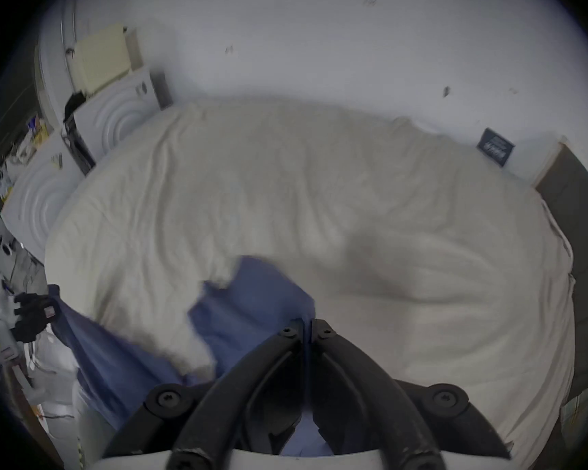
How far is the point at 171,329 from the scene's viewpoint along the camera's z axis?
241 millimetres

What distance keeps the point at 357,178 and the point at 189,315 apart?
1.311ft

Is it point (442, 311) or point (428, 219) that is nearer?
point (442, 311)

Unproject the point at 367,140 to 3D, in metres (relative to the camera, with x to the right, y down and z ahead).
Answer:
(0.204, -0.270, 0.480)

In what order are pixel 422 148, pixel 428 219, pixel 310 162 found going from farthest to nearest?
pixel 422 148 → pixel 310 162 → pixel 428 219

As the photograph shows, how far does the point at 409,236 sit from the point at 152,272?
1.526 feet

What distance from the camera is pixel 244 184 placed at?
38.6cm

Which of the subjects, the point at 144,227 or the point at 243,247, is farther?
the point at 144,227

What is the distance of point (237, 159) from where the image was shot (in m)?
0.440

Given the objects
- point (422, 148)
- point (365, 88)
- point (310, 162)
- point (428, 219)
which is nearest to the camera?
point (428, 219)

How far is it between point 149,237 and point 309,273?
0.328 metres

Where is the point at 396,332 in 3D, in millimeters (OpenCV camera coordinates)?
(139, 134, 219)

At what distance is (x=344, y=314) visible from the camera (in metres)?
0.242

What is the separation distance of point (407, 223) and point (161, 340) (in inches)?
18.38

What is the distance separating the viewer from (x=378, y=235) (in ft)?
0.996

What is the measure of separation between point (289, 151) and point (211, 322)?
401 mm

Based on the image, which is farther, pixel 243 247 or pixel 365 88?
pixel 365 88

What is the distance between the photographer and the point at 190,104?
0.823 m

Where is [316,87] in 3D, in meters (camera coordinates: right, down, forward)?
(0.086, -0.648, 0.684)

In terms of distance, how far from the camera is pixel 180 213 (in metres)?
0.358

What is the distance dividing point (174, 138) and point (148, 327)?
630mm

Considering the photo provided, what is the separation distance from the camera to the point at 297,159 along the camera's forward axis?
1.396 ft

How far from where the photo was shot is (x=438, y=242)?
28.7cm
